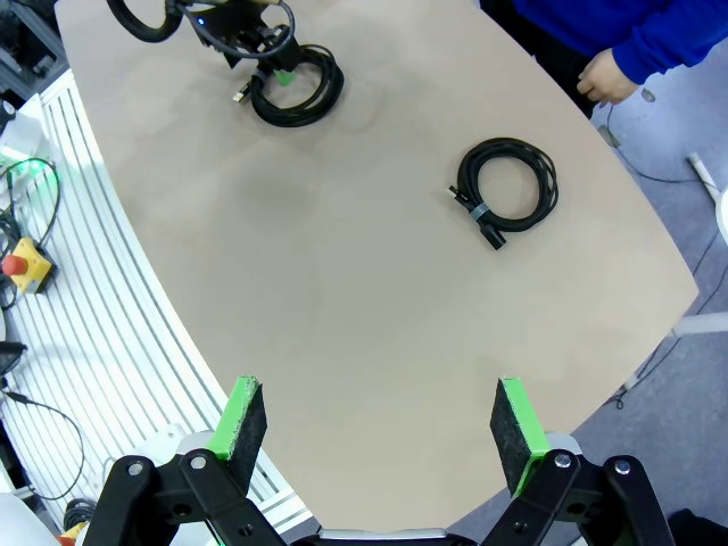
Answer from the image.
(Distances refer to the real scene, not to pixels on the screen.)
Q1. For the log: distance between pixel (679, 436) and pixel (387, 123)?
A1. About 169.1 cm, straight-line.

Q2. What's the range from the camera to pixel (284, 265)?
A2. Looks like 46.9 cm.

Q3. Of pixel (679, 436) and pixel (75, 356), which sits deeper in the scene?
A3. Pixel (679, 436) is further away.

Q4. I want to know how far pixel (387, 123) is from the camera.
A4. 49.3 cm.

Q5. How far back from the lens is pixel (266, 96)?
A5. Estimated at 50.1 cm.

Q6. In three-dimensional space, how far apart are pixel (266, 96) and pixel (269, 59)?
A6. roughly 8.8 cm

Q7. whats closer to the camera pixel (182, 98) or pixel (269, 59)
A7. That's pixel (269, 59).

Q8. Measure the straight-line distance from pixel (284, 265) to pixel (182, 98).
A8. It's about 29.6 cm.

